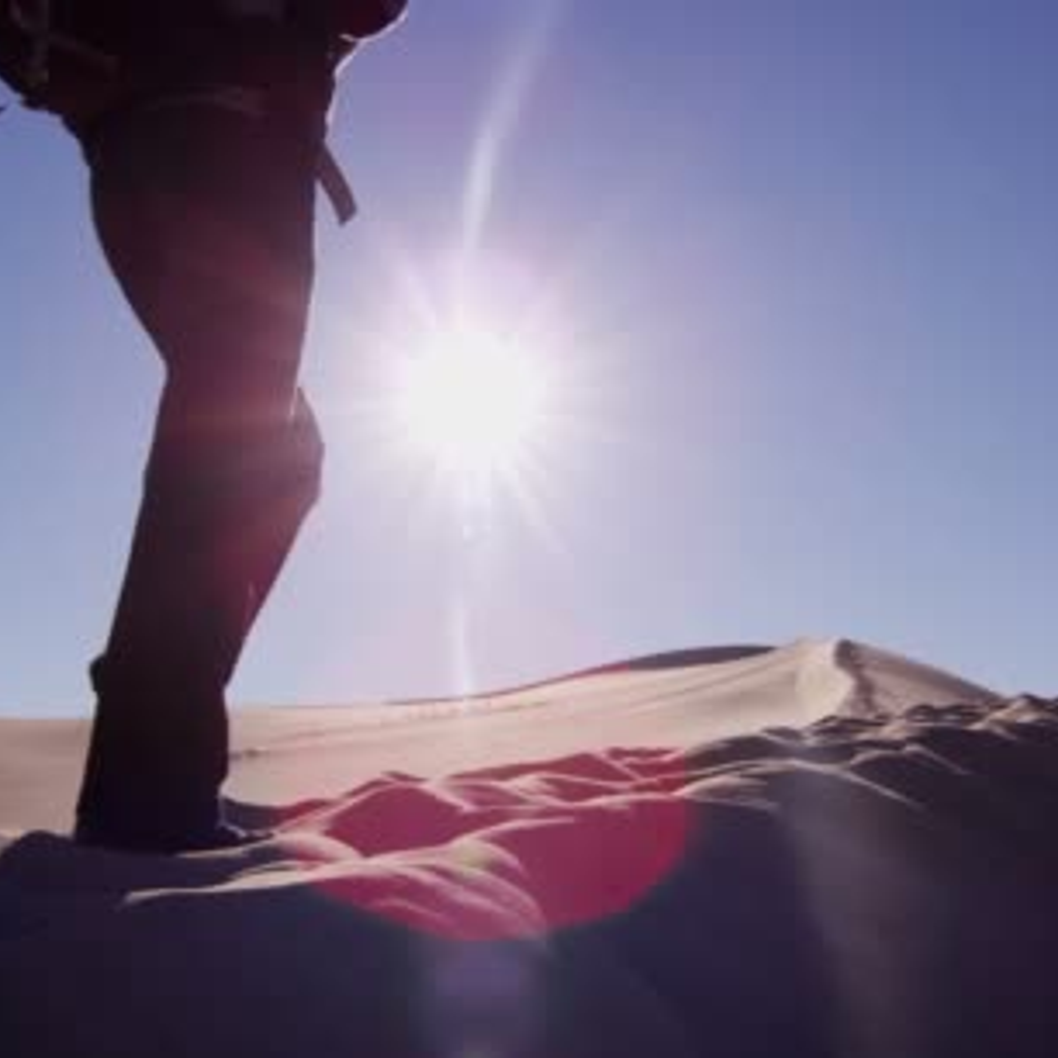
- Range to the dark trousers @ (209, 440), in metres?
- 2.567 metres
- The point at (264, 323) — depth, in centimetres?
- 262.0 centimetres
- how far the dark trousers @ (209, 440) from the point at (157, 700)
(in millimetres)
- 352 millimetres
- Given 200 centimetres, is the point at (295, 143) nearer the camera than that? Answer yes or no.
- No
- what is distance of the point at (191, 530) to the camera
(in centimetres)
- 254.8 centimetres
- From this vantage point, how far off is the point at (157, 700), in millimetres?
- 2510 millimetres
